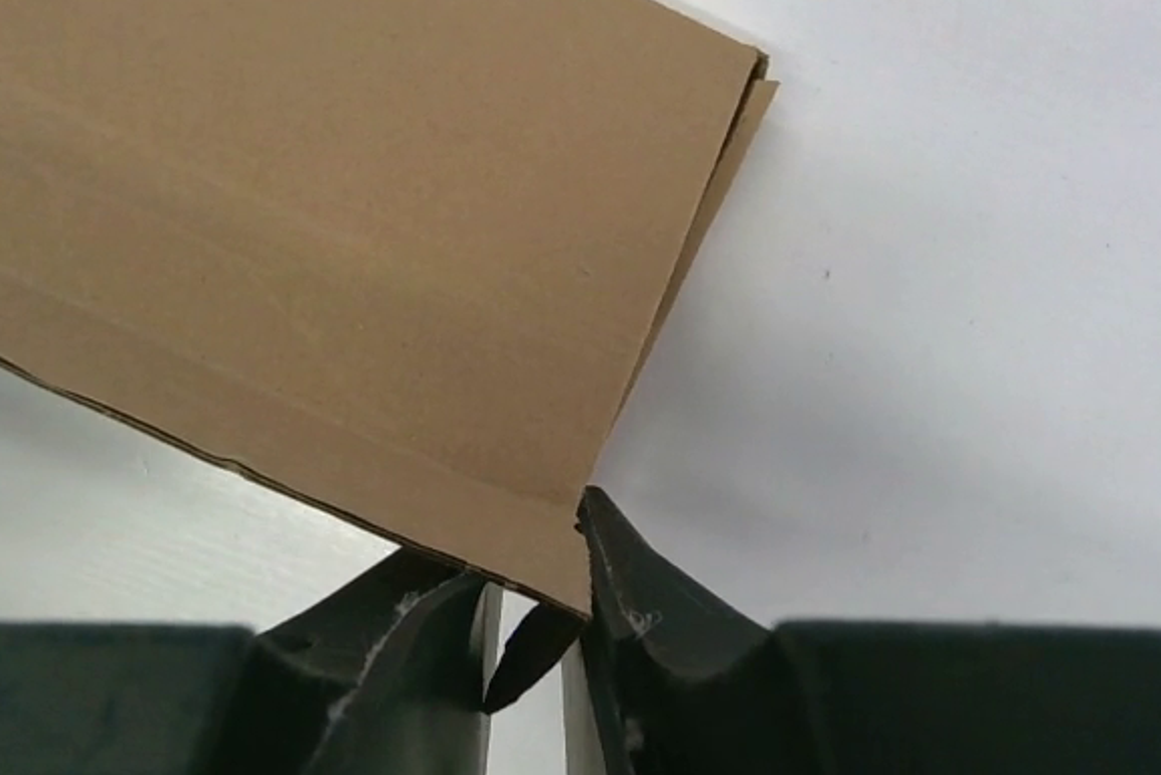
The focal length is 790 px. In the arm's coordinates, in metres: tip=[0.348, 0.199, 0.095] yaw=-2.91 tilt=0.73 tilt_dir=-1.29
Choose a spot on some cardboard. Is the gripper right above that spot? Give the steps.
Cardboard: at (333, 202)
Going straight down, the gripper lands at: (527, 497)
Offset right in the image: about -0.052 m
Offset up in the image: about 0.059 m
Image right, in the arm's axes = (cos(yaw), sin(yaw)) = (cos(-2.91), sin(-2.91)) = (-0.973, -0.230)
Image up, in the arm's axes = (-sin(yaw), cos(yaw)) = (0.230, -0.973)
Move = offset right * image right + offset up * image up = -0.052 * (-0.973, -0.230) + 0.059 * (0.230, -0.973) = (0.064, -0.045) m
Target = tip + move = (0.348, 0.199) + (0.064, -0.045) = (0.412, 0.154) m
Distance to move = sqrt(0.064^2 + (-0.045)^2) = 0.078 m
Lined up (within 0.02 m)? 0.078 >= 0.02, so no
